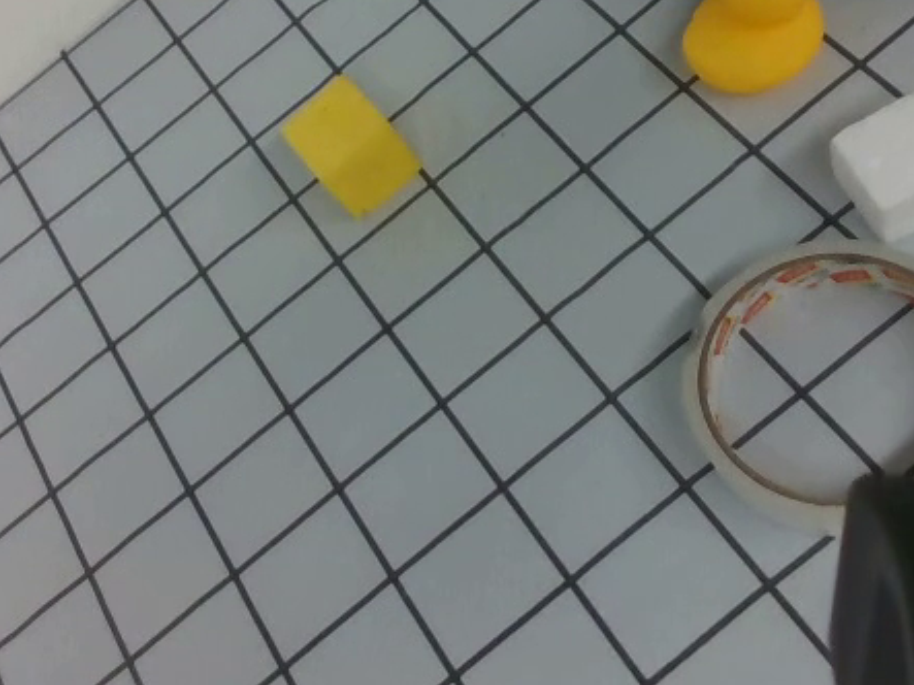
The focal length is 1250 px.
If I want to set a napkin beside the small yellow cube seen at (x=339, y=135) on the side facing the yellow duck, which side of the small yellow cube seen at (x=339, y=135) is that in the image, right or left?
Right.
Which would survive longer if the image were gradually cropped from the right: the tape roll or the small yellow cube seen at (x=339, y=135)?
The small yellow cube.
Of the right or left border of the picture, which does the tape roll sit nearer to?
Right.
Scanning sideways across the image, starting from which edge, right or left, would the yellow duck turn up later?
Left.
